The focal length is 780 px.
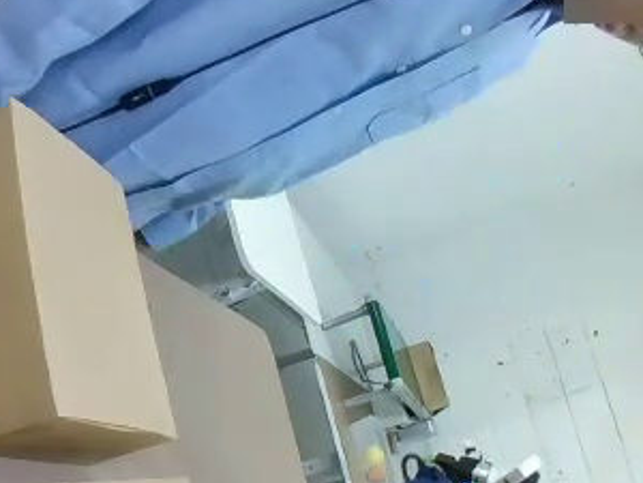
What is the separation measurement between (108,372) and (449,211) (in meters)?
3.237

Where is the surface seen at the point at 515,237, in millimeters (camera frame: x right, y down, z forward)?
(951, -36, 3751)

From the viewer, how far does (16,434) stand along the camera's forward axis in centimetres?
45.9

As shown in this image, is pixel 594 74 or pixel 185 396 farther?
pixel 594 74

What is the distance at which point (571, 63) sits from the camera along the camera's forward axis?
2925mm

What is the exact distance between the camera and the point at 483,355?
359.2 centimetres

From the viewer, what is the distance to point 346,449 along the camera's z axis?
2.122 metres

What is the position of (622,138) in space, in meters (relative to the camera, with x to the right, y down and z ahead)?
(1.388, -0.506, 3.418)

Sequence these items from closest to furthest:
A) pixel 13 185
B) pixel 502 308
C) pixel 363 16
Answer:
pixel 13 185
pixel 363 16
pixel 502 308

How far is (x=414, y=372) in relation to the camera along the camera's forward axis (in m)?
2.769

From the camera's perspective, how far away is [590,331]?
138.28 inches

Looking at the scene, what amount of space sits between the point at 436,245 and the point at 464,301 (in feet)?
1.038

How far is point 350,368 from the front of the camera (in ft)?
8.144

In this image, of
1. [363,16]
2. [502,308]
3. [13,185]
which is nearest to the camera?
[13,185]

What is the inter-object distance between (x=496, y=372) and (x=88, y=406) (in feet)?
10.667

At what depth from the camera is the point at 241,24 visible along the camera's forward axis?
692 millimetres

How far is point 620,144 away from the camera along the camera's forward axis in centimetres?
347.4

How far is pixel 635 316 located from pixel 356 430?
189.2 cm

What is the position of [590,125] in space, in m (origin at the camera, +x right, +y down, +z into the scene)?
(1.186, -0.536, 3.300)

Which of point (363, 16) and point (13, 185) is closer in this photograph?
point (13, 185)

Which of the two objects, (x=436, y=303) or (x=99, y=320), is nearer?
(x=99, y=320)

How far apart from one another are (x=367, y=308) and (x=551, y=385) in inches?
60.43

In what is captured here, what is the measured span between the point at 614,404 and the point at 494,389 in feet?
1.882
